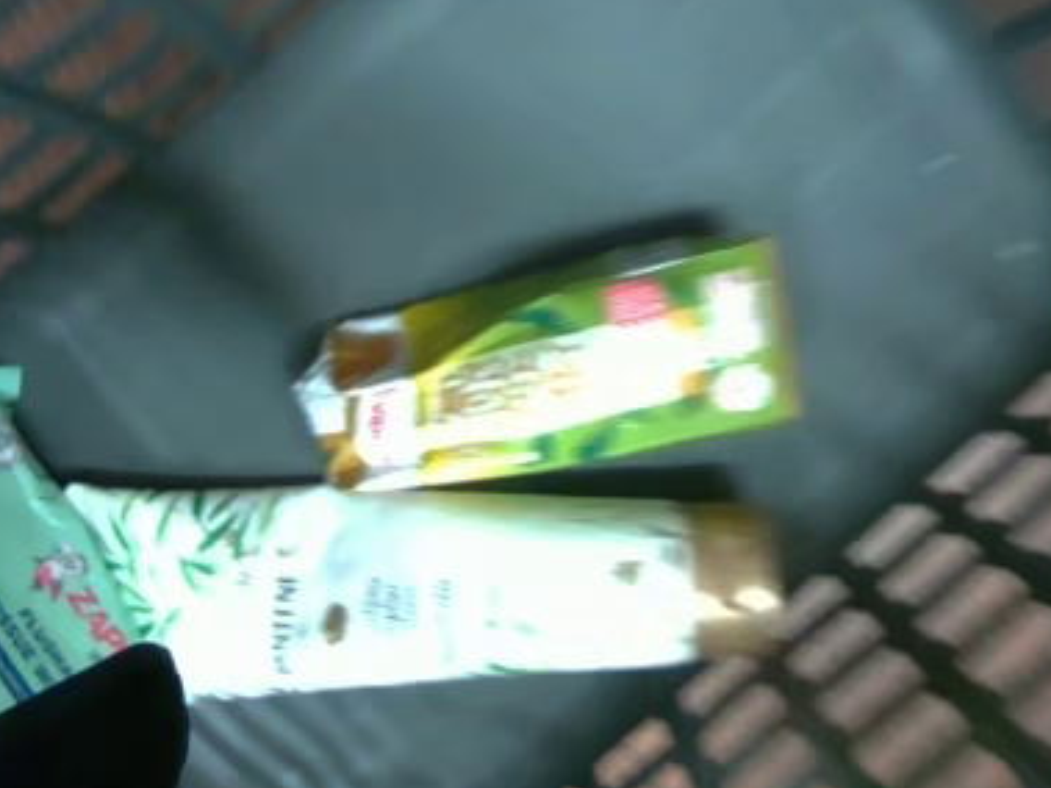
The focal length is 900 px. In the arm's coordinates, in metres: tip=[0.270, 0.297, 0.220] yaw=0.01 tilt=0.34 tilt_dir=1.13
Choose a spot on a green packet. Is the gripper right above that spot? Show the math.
Green packet: at (611, 359)
Where the gripper would land: (549, 413)
Offset right in the picture ~ 0.017 m
Offset up in the picture ~ 0.015 m
Picture right, in the arm's axes = (cos(yaw), sin(yaw)) = (cos(0.01), sin(0.01)) = (1.000, 0.010)
Picture up, in the arm's axes = (-sin(yaw), cos(yaw)) = (-0.010, 1.000)
Move = offset right * picture right + offset up * picture up = 0.017 * (1.000, 0.010) + 0.015 * (-0.010, 1.000) = (0.017, 0.015) m
Goal = tip + move = (0.270, 0.297) + (0.017, 0.015) = (0.287, 0.312) m
Distance to move = sqrt(0.017**2 + 0.015**2) = 0.023 m
Lined up (within 0.02 m)? 0.023 >= 0.02, so no
